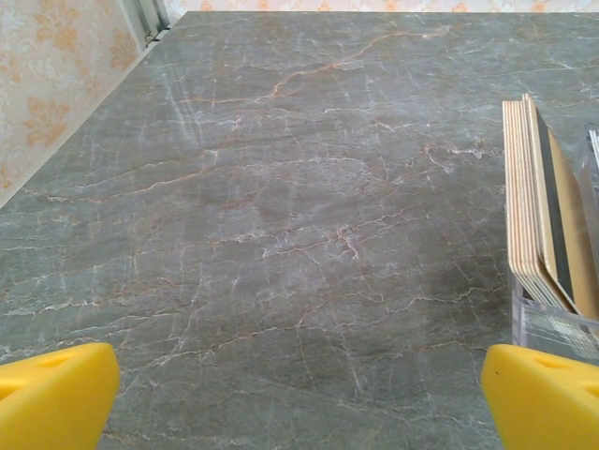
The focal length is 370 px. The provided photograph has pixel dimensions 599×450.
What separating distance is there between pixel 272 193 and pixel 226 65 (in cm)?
17.5

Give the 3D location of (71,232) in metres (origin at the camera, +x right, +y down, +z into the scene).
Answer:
(-0.135, 0.004, 0.221)

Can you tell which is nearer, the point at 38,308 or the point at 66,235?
the point at 38,308

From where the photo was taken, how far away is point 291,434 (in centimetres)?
14.4

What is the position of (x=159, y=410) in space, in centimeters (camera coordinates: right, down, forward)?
(-5.7, 7.7, 15.3)

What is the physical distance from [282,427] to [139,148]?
21.2 cm

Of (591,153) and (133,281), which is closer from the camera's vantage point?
(591,153)

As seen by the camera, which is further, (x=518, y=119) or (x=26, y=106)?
(x=26, y=106)

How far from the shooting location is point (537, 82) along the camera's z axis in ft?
0.916

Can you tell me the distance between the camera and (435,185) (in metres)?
0.221

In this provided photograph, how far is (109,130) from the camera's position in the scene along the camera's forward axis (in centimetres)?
28.6

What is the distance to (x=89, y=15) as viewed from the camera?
14.91 inches

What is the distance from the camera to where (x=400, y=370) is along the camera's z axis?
15.6 cm

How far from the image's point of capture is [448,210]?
208mm

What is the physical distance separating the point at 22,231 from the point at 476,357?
0.856 ft

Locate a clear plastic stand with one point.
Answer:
(552, 323)

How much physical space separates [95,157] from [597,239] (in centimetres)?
29.3

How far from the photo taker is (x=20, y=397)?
0.065m
